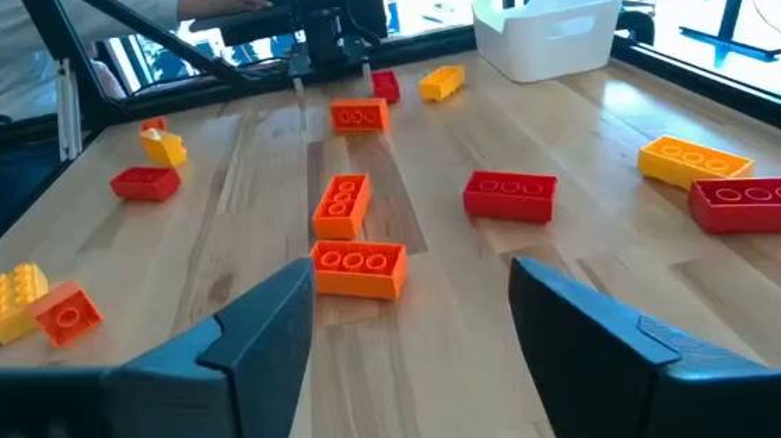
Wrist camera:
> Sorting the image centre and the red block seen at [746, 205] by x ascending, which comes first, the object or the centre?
the centre
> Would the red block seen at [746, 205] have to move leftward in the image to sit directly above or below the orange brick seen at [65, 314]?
yes
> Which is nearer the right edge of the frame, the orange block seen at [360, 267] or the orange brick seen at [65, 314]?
the orange block
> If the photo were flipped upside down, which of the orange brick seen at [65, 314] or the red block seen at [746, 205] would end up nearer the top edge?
the orange brick
